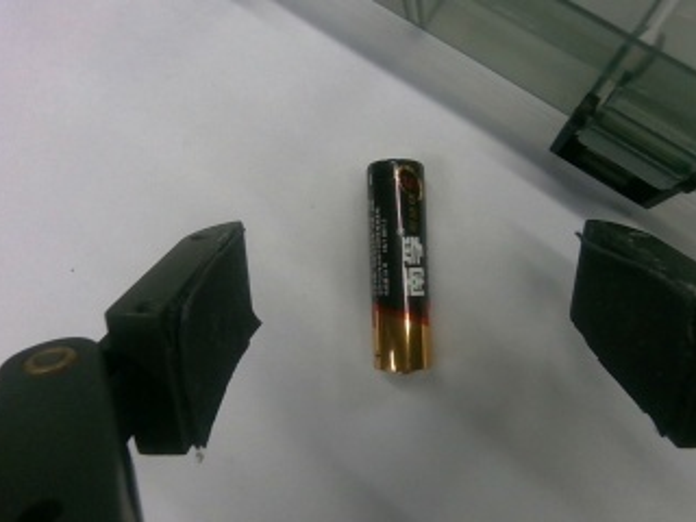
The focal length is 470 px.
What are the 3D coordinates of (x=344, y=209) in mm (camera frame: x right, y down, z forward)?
(-1, -13, 123)

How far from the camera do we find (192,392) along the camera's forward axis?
72 mm

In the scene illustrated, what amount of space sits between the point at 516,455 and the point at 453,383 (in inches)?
0.89

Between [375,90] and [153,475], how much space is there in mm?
120

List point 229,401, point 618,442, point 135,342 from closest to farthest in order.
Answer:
point 135,342
point 618,442
point 229,401

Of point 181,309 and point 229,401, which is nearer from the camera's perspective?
point 181,309

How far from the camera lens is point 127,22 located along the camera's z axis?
139 mm

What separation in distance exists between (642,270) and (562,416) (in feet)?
0.17

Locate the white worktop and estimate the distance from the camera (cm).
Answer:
(48,131), 14.3 cm

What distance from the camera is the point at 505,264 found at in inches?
4.50

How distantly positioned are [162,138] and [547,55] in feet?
0.33

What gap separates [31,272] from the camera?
0.14 m

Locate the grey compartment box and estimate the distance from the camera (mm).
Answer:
[677,120], 77 mm

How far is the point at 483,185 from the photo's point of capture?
11.6 cm

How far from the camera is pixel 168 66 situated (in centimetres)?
13.6

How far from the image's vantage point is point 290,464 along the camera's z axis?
4.88 inches

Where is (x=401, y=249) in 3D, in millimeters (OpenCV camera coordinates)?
(12, -3, 107)

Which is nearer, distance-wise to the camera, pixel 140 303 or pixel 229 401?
pixel 140 303

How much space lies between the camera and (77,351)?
0.07 meters
